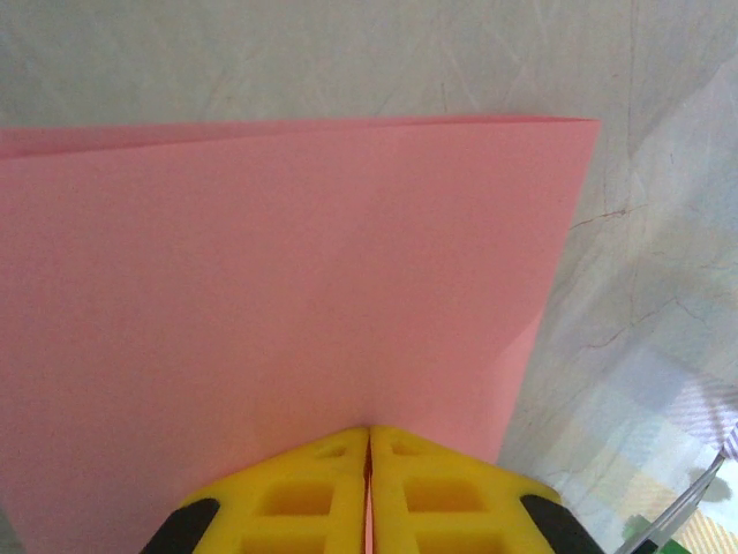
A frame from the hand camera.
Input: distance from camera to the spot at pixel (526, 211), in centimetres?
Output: 9.0 centimetres
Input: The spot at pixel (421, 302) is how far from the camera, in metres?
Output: 0.083 metres
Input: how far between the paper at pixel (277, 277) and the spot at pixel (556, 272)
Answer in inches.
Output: 3.1 inches
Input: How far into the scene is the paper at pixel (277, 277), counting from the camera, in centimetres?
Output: 6.3 centimetres
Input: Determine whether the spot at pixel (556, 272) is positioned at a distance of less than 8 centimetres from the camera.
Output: Nope
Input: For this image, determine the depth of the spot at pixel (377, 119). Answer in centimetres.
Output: 6.4 centimetres
